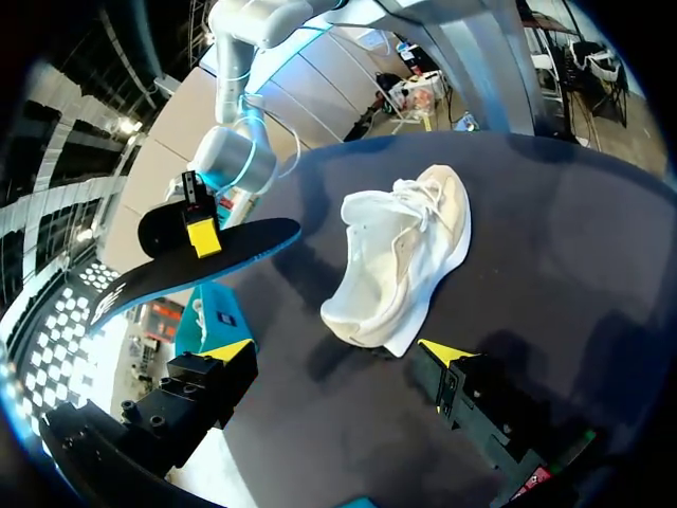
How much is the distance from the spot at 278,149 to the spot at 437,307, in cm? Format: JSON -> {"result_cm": 219.4}
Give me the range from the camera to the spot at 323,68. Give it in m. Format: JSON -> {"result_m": 1.803}
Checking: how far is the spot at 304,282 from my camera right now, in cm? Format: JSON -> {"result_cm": 48.8}
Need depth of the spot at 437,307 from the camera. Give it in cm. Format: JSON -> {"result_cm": 26.9}
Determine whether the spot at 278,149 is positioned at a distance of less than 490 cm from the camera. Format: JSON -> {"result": true}
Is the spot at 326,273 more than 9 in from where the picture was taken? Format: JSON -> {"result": true}
